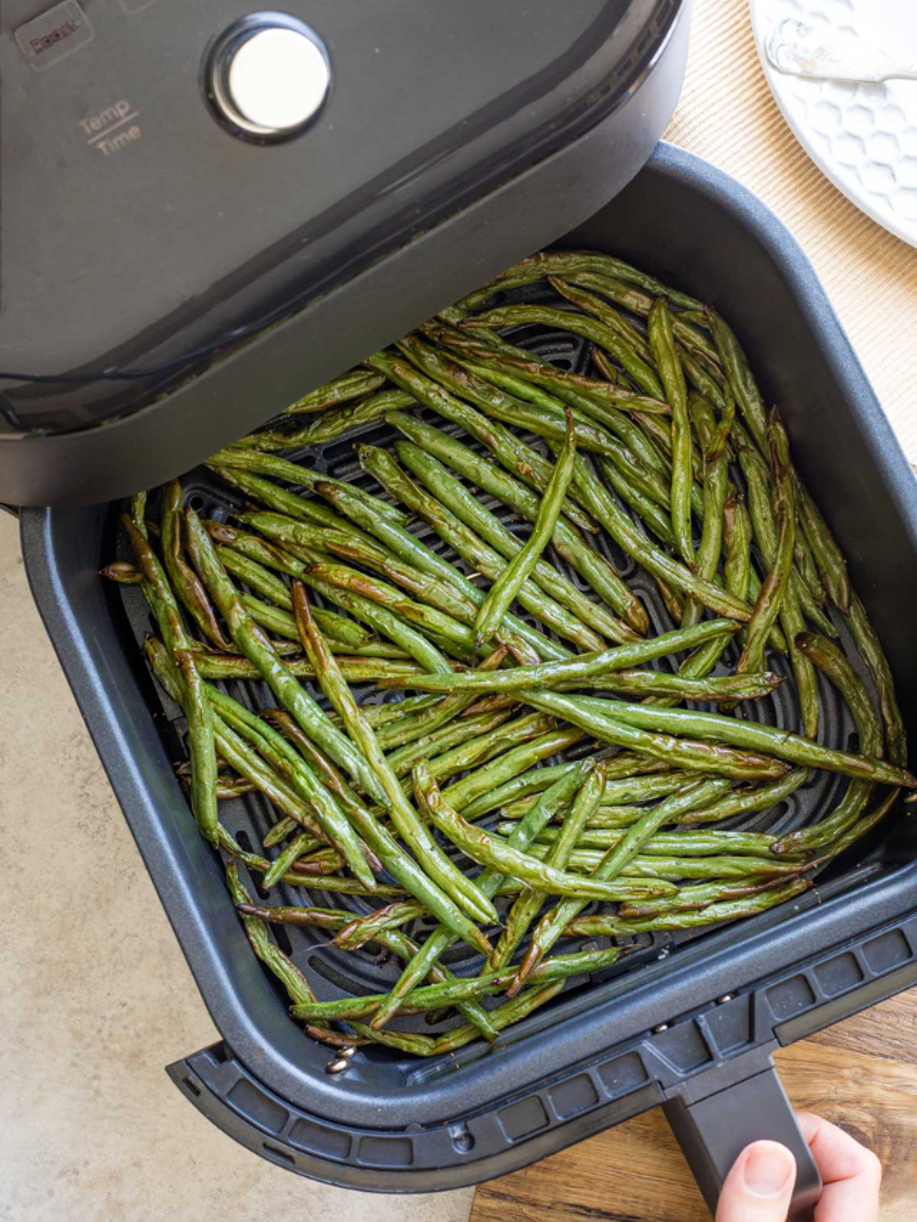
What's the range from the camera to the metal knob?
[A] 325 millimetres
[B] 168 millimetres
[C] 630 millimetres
A

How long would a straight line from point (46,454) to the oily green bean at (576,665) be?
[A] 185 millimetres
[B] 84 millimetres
A

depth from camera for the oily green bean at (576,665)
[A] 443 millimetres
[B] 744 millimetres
A

